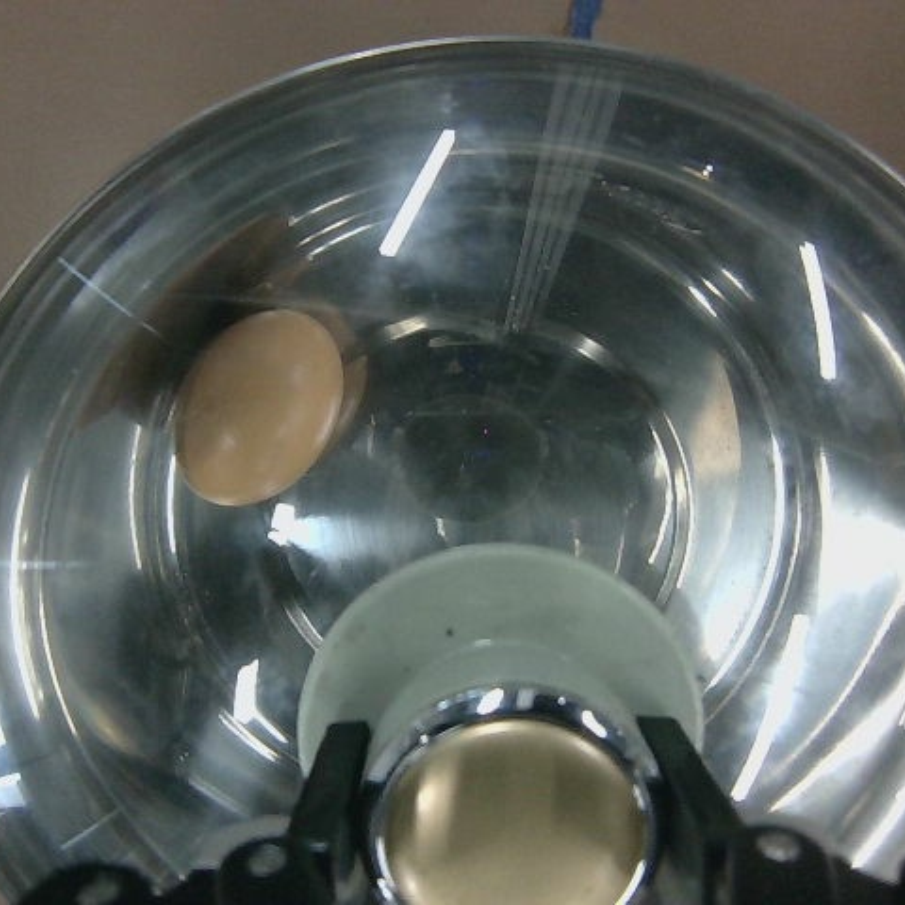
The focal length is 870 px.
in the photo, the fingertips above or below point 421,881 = above
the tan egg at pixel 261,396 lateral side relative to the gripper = left
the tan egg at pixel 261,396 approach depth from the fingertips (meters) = 0.081
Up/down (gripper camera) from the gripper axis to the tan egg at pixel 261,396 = up
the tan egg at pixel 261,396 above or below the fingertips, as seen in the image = above
